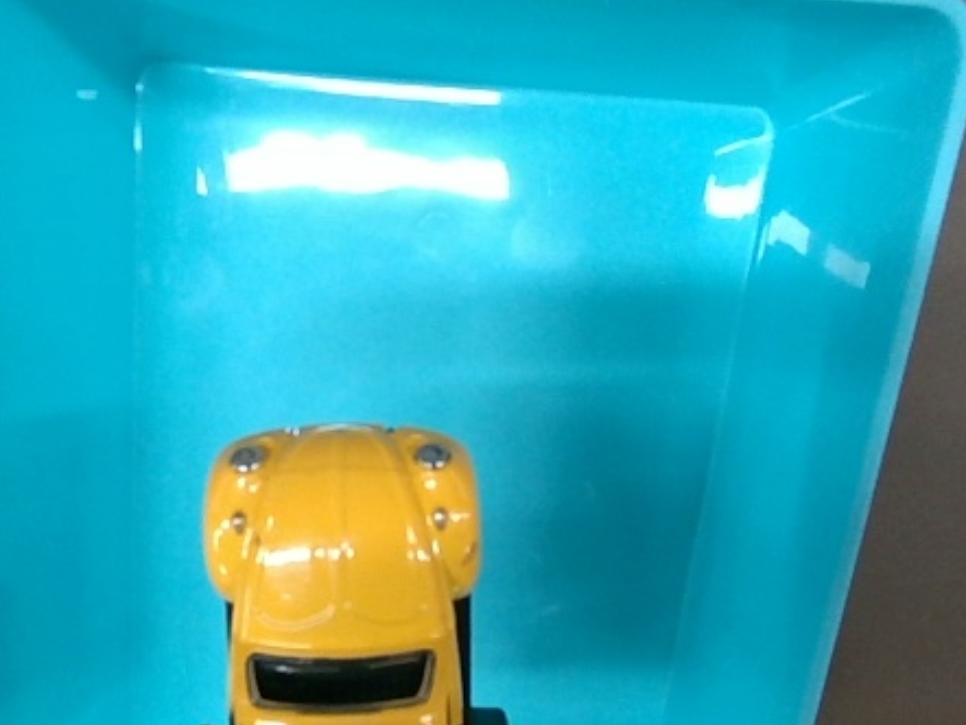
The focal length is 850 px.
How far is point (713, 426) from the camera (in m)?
0.309
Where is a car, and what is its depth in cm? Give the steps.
Position in the image: (344, 553)
Edges: (230, 699), (464, 699)
Size in the image = 464 − 230 = 234 px
True size ≈ 3.8 cm
Distance = focal length × true size ÷ size in the image = 850 × 3.8 ÷ 234 = 13.8 cm
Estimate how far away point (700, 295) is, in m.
0.298
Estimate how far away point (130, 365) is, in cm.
32.1
